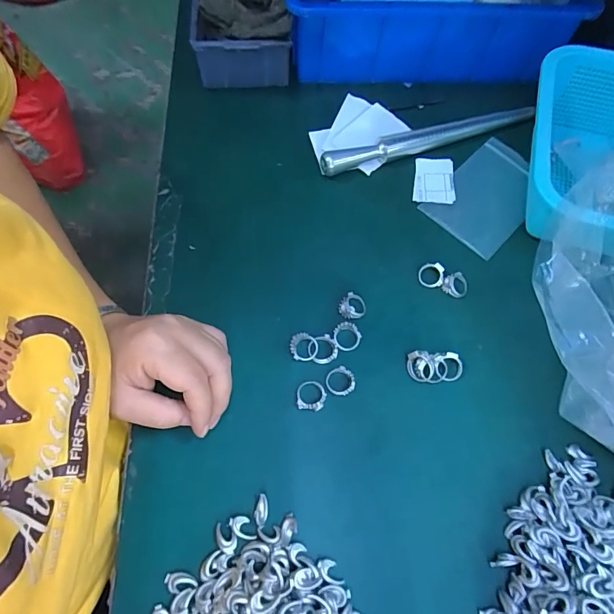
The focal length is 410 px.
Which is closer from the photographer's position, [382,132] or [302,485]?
[302,485]

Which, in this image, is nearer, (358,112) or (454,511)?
(454,511)

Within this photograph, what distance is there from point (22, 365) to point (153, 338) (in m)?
0.075

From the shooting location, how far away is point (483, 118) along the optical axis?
1.359ft

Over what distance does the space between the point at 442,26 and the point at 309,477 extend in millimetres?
415

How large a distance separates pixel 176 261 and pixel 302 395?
15.9 centimetres

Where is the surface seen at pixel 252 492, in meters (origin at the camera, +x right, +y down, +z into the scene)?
(-0.038, 0.129, 0.289)

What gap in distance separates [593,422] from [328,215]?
259mm

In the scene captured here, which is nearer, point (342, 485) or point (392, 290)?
point (342, 485)

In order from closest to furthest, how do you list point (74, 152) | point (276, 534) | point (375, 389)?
point (276, 534) → point (375, 389) → point (74, 152)

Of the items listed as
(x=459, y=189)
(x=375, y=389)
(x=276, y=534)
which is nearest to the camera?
(x=276, y=534)

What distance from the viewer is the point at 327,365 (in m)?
0.325

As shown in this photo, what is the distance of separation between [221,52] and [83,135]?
4.168 feet

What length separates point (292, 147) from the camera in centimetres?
41.1

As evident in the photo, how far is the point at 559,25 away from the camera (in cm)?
38.3

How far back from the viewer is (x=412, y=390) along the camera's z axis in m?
0.323

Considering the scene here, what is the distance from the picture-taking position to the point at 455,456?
0.308 meters

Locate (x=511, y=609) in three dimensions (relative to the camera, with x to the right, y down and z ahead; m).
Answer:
(0.131, 0.193, 0.264)

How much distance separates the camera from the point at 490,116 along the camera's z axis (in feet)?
1.363

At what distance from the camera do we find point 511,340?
34.4 cm

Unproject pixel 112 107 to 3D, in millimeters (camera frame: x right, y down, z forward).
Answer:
(-719, -739, 1532)

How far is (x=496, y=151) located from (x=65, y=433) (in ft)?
1.405

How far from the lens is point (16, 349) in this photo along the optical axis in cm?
18.8
